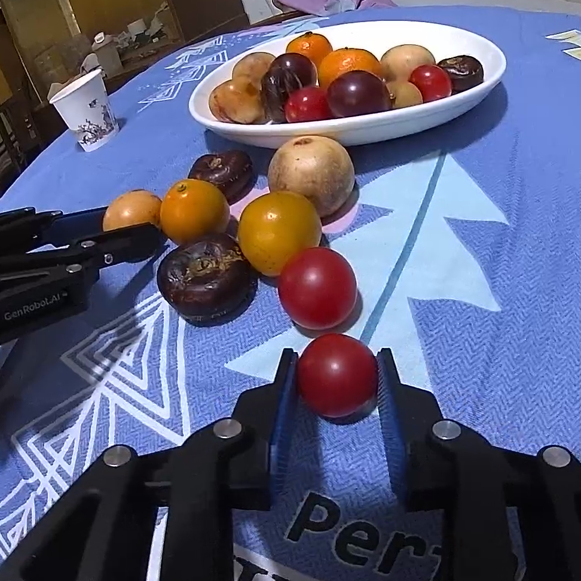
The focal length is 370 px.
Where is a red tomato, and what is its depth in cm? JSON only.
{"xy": [337, 378], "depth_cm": 10.8}
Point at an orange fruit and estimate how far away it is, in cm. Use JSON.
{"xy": [194, 208], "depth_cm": 17.1}
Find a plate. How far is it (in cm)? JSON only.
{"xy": [447, 41], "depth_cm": 29.3}
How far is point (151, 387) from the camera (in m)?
0.141
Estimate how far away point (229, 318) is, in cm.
15.9
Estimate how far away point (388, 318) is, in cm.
14.5
